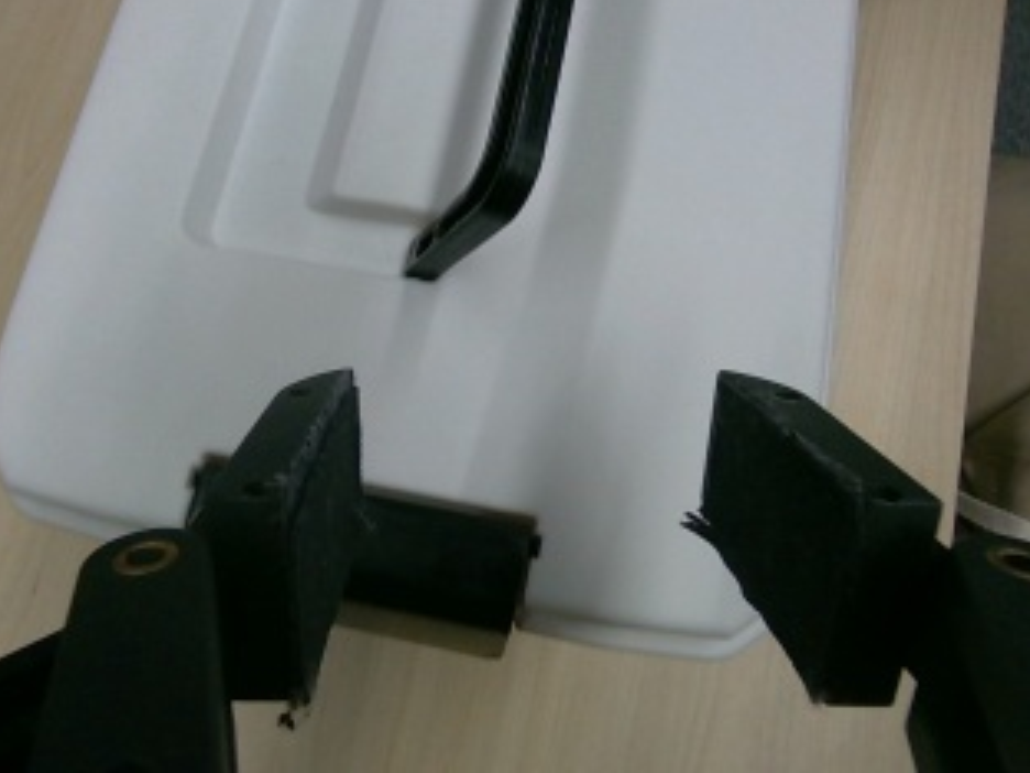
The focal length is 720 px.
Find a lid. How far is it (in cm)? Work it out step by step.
Location: (632, 229)
Endpoints: (63, 168), (831, 336)
Apparent size = sqrt((831 - 63)**2 + (336 - 168)**2) = 786 px
Actual size ~ 17.4 cm
Depth = focal length * actual size / apparent size = 720 * 17.4 / 786 = 15.9 cm
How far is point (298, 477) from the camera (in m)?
0.076
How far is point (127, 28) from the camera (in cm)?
17.4
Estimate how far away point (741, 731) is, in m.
0.262
